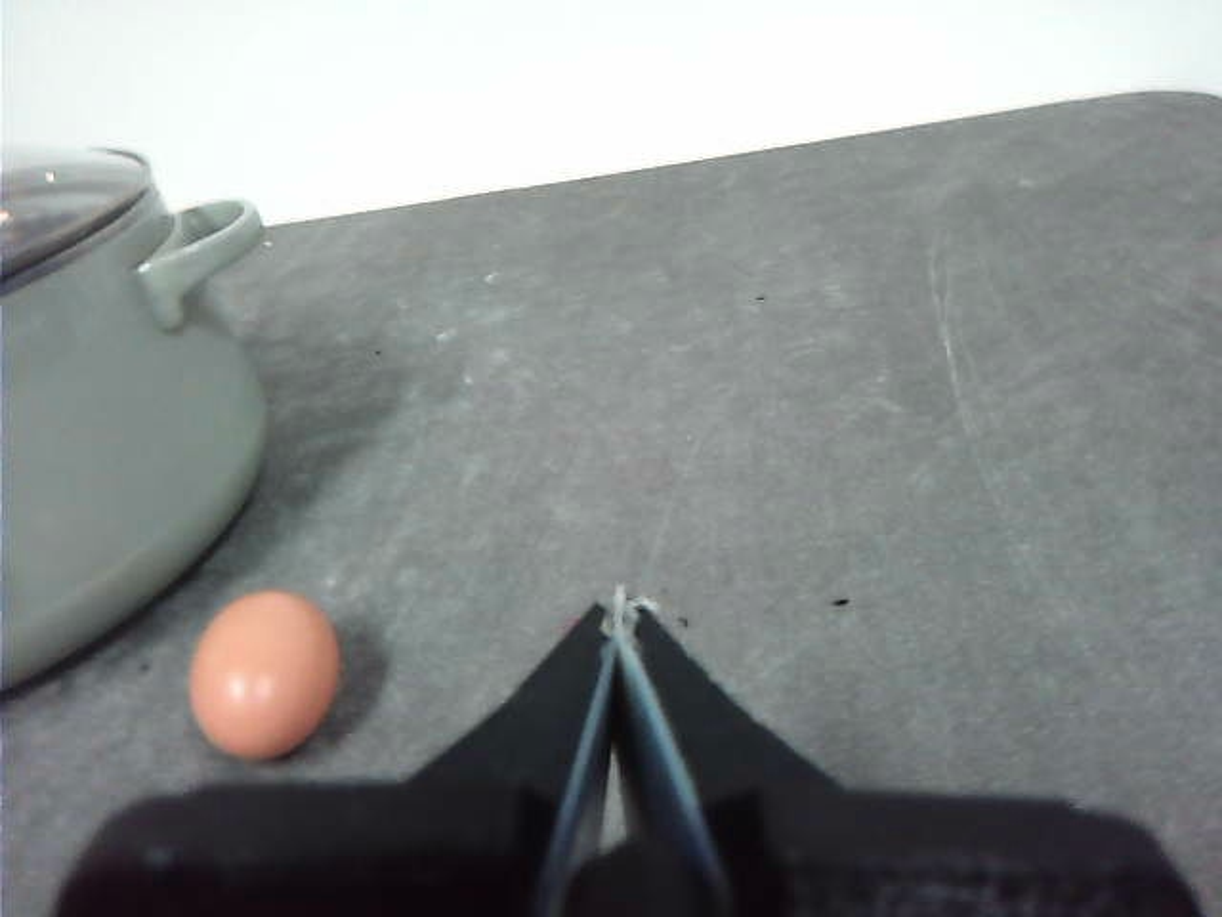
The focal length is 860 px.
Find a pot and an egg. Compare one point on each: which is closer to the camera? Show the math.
Pot: at (115, 440), depth ≈ 29.7 cm
Egg: at (264, 673), depth ≈ 25.4 cm
Depths: 25.4 < 29.7
Closer: egg
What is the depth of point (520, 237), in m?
0.635
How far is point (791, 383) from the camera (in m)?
0.407
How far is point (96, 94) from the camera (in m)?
0.718
